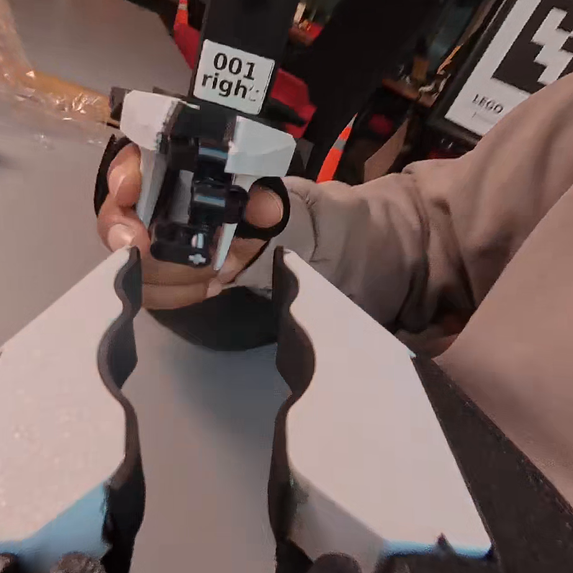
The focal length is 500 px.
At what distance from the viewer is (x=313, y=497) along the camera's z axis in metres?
0.07

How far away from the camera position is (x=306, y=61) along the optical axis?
143.9 cm

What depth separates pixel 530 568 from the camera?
6.5 centimetres

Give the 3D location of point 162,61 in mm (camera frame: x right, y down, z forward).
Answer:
(-247, -433, 948)

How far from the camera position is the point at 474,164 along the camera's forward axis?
1.355 feet

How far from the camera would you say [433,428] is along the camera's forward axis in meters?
0.08

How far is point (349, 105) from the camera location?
1171 millimetres

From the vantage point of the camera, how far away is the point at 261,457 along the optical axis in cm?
27.6

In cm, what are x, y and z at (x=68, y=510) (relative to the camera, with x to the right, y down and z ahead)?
(-2.9, 3.0, 6.2)

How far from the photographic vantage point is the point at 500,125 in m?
0.41

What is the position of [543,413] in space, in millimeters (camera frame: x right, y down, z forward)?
(123, 63, 270)

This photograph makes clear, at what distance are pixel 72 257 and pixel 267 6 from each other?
20.8 centimetres

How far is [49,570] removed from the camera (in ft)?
0.20
